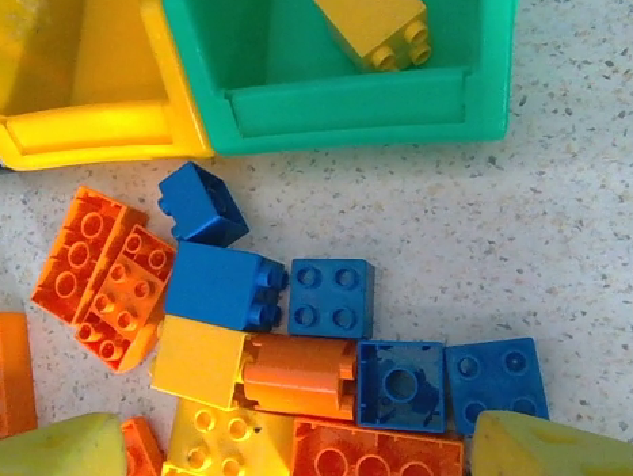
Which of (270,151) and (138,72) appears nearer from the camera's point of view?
(270,151)

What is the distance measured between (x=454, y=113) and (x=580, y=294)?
0.09 meters

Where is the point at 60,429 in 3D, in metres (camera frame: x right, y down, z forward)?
(-0.040, 0.030, 0.081)

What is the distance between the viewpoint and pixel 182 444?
22.3cm

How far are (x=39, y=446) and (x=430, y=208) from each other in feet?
0.60

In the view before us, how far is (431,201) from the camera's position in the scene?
23.0 centimetres

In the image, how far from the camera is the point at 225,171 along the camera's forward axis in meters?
0.26

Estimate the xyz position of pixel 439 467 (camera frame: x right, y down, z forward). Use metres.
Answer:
(0.044, 0.082, 0.192)

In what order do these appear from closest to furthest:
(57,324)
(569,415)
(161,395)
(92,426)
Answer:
(92,426)
(569,415)
(161,395)
(57,324)

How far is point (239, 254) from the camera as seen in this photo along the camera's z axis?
0.713 ft

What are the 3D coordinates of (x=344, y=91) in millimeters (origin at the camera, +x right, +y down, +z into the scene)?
(11, -56, 203)

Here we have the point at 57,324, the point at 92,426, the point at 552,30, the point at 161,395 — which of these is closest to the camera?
the point at 92,426

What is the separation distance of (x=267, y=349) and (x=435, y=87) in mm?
118

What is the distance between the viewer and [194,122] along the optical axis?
0.22 metres

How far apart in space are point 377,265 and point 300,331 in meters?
0.04

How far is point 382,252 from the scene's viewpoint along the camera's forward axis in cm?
23.2

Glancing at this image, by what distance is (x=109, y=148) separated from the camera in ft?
0.80

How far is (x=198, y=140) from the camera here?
0.23 m

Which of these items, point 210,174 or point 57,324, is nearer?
point 210,174

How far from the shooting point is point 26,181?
303 millimetres

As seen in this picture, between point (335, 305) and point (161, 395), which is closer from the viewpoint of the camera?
point (335, 305)

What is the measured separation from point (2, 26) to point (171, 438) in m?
0.21

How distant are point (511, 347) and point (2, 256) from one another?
0.903ft
